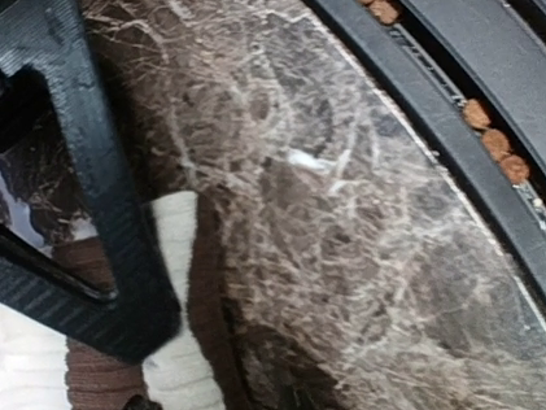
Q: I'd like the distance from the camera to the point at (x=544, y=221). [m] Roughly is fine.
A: 0.10 m
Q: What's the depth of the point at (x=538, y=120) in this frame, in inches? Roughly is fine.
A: 4 in
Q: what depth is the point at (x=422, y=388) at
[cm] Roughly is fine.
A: 10 cm
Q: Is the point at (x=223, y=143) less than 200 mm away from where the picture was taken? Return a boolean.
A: true
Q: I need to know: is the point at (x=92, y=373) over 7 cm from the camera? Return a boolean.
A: true
